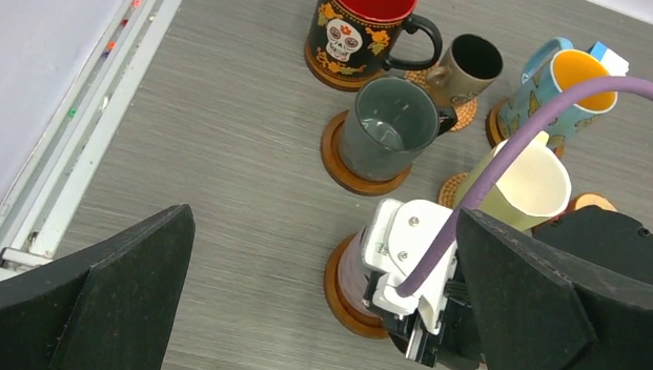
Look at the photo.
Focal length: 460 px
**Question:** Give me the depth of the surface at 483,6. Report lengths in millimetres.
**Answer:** 684 mm

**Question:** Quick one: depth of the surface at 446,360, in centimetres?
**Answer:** 28.8 cm

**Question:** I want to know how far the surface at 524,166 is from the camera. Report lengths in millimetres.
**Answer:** 431 mm

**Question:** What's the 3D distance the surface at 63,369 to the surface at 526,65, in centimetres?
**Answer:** 62.8 cm

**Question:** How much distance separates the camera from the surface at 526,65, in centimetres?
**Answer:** 59.1 cm

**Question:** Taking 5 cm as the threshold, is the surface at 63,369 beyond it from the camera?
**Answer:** yes

